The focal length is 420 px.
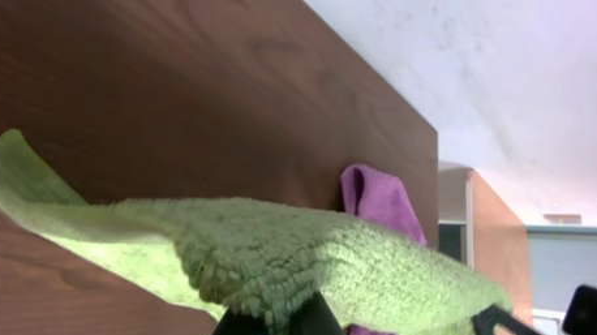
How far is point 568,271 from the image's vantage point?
2.931 meters

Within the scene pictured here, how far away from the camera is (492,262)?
143.2 cm

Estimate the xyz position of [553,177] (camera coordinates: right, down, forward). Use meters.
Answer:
(0.791, 0.031, 1.356)

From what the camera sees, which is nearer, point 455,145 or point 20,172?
point 20,172

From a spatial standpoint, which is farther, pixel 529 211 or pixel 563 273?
pixel 563 273

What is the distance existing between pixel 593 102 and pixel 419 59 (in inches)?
15.09

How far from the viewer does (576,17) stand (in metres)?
0.568

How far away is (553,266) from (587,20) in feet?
9.416

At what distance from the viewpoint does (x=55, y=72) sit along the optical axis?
0.865ft

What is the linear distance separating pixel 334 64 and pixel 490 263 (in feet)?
3.574

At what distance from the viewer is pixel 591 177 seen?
1.331m

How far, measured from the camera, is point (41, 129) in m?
0.255

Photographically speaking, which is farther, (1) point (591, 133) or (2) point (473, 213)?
(2) point (473, 213)

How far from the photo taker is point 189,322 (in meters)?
0.355

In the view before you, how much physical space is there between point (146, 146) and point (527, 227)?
94.13 inches

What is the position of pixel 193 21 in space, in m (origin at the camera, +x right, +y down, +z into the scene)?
(-0.095, -0.131, 0.369)

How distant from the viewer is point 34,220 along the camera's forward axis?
9.33 inches

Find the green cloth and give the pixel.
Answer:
[245, 252]
